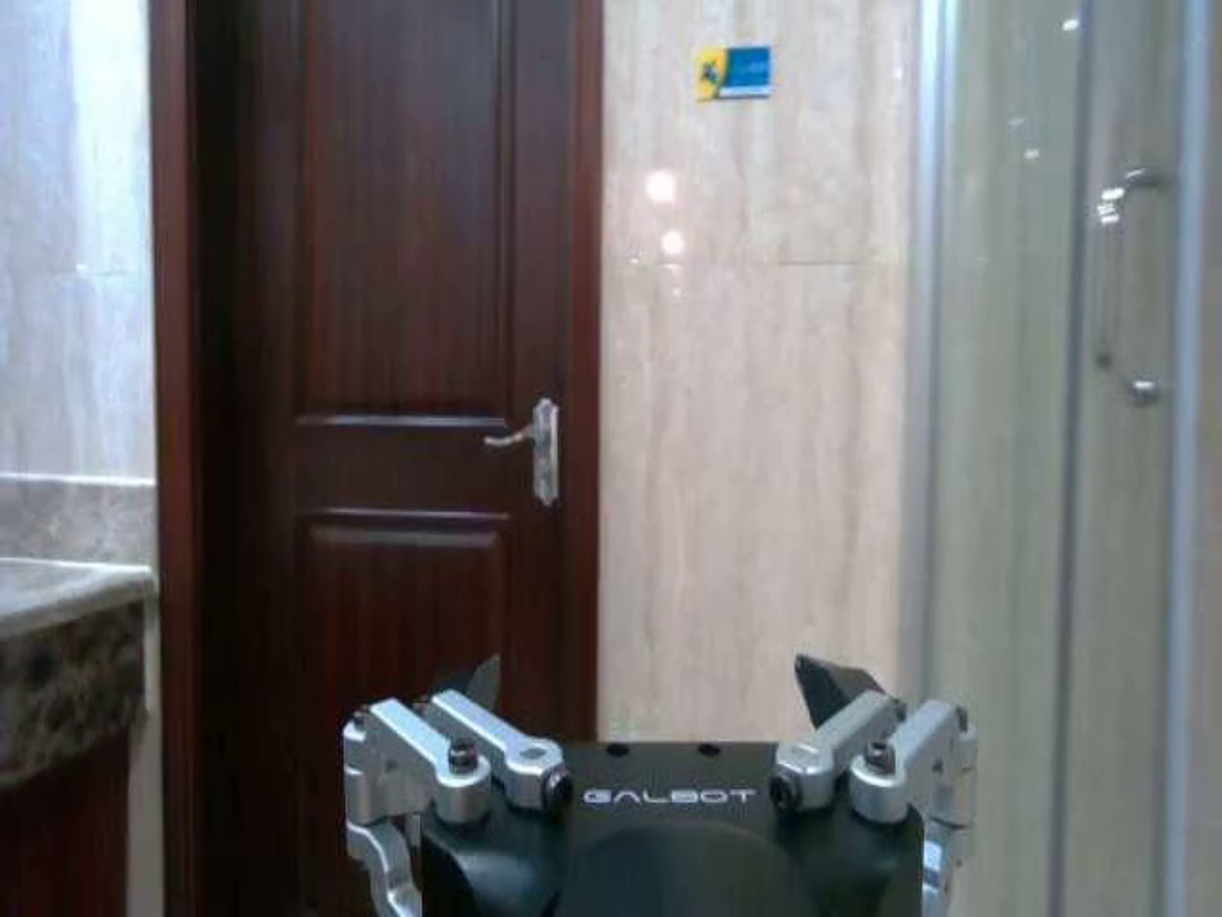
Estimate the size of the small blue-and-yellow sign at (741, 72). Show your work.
True span: about 12.6 cm
Endpoints: (696, 75), (771, 71)
Apparent span = sqrt((771 - 696)^2 + (75 - 71)^2) = 75 px
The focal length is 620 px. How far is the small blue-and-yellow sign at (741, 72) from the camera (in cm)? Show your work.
Distance = focal length * true span / apparent span = 620 * 12.6 / 75 = 104.2 cm
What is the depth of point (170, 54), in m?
1.115
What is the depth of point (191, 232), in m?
1.129
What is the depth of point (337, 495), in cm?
123.0
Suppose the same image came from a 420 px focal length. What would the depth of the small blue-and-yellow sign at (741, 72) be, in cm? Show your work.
Distance = focal length * true span / apparent span = 420 * 12.6 / 75 = 70.6 cm
